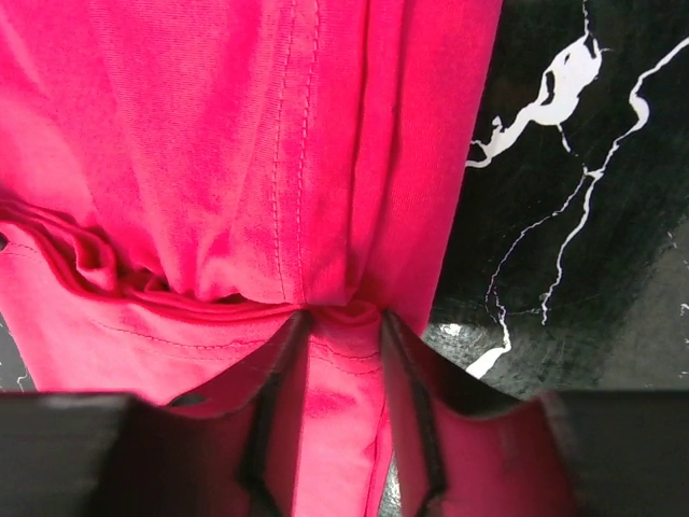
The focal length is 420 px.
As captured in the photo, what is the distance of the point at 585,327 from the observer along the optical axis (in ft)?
0.421

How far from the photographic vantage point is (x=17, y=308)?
0.214 metres

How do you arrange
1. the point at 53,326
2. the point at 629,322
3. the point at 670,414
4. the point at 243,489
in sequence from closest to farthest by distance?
1. the point at 670,414
2. the point at 243,489
3. the point at 629,322
4. the point at 53,326

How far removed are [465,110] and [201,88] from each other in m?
0.076

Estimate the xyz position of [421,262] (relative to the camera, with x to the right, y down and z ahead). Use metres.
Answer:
(0.022, 0.000, 0.129)

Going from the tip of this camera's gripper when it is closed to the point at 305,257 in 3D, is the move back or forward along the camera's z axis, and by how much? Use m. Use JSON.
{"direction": "back", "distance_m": 0.024}

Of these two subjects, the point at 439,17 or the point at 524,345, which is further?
the point at 524,345

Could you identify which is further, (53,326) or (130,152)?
(53,326)

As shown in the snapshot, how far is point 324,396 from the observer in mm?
160

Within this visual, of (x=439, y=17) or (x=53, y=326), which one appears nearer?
(x=439, y=17)

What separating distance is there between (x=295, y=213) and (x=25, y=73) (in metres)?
0.121

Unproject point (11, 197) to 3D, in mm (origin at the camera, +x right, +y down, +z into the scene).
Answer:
(-151, -29, 186)

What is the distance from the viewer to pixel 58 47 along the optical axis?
14.0 cm

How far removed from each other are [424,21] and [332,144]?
36 millimetres

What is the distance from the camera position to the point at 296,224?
0.122 m

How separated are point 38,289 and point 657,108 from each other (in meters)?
0.252

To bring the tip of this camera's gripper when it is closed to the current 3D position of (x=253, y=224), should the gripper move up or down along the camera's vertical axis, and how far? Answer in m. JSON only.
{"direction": "up", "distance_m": 0.031}

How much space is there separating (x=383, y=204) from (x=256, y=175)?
0.037m

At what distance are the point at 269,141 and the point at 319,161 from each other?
15 millimetres

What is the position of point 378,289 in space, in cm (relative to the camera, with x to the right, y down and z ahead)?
(0.9, 0.8, 13.4)

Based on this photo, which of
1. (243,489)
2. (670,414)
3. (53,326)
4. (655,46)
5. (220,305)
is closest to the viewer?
(670,414)

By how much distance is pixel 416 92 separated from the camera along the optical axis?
105mm

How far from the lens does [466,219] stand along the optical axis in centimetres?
12.7

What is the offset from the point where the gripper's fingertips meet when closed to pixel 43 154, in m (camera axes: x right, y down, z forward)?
(-0.121, -0.063, 0.018)

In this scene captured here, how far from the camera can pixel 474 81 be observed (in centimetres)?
10.3

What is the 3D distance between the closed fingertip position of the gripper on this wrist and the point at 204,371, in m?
0.068

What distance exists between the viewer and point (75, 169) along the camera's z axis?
6.47 inches
